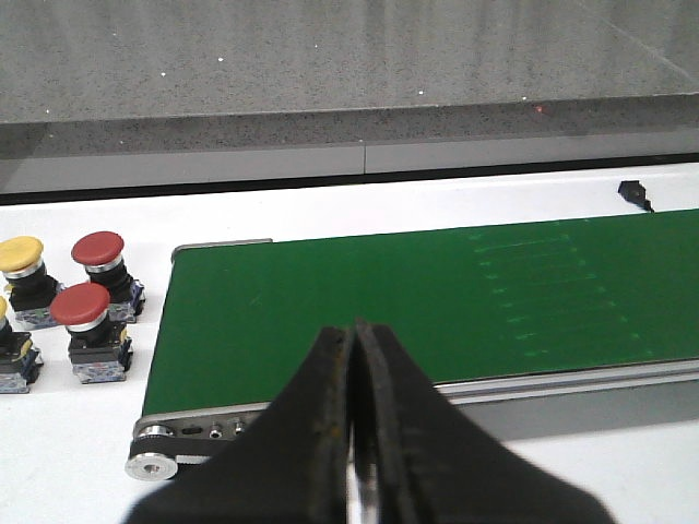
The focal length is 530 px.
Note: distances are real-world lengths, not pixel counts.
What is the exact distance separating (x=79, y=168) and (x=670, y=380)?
57.3cm

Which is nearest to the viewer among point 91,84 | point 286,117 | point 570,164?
point 286,117

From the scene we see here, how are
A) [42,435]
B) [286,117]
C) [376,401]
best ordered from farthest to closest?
[286,117], [42,435], [376,401]

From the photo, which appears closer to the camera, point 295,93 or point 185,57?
point 295,93

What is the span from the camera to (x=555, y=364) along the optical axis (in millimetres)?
336

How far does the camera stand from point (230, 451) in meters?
0.067

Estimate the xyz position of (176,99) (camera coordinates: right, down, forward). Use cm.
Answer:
(-18.5, -14.7, 57.3)

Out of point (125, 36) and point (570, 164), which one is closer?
point (570, 164)

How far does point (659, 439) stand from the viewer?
36.6 centimetres

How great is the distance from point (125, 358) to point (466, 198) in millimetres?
379

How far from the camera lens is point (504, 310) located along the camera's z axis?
37.1cm

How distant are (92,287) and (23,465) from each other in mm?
123

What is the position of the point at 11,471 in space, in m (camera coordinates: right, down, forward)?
(-0.222, 0.153, 0.352)

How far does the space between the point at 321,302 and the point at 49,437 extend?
0.682 feet

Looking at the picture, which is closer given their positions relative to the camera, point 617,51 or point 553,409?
point 553,409

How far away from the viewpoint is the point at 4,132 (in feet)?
1.773

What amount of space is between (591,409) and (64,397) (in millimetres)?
379

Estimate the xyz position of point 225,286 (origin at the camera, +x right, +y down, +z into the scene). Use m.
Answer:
(-0.091, 0.036, 0.391)

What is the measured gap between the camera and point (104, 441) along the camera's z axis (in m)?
0.369

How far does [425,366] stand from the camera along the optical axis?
33.7 centimetres

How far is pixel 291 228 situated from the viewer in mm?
556

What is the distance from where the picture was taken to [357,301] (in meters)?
0.379

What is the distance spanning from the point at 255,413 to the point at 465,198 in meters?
0.369
